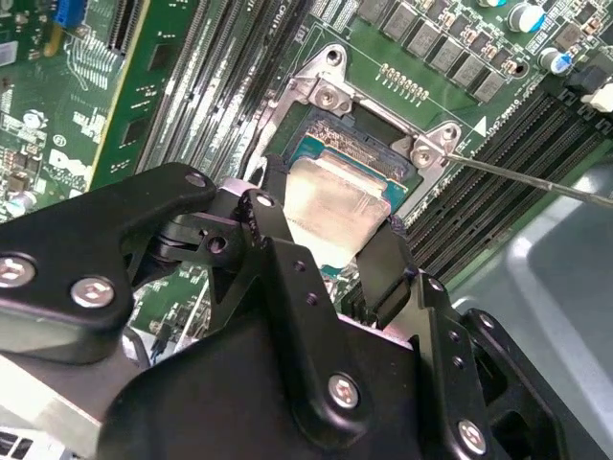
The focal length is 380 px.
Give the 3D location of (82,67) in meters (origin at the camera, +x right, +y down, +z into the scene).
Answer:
(-0.085, -0.061, 0.143)

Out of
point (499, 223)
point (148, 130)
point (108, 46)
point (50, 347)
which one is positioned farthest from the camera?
point (499, 223)

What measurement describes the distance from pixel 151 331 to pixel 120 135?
13.9 centimetres

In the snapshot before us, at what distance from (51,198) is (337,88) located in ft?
0.466

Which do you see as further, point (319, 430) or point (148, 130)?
point (148, 130)

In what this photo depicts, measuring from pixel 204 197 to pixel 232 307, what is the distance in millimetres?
30

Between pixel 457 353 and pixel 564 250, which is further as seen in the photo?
pixel 564 250

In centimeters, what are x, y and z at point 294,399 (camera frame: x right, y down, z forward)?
(-0.2, 2.8, 6.2)

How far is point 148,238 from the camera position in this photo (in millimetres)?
87

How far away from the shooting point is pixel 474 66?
0.438 feet

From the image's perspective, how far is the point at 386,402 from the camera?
7.3 cm

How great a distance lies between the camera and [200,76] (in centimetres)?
14.2

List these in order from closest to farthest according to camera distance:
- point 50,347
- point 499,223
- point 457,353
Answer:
point 50,347 < point 457,353 < point 499,223

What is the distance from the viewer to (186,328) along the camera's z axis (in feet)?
0.739

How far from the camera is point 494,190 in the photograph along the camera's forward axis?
0.168 meters

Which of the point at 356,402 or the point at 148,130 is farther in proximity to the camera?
the point at 148,130

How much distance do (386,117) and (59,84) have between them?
12.8 centimetres

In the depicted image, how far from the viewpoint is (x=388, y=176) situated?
161 mm

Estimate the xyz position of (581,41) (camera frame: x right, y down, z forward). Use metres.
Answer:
(0.099, -0.066, 0.134)

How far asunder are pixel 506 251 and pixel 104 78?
7.58 inches

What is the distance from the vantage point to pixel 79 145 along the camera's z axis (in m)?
0.162

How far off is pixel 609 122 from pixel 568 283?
0.064m

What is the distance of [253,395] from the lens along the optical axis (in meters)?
0.061
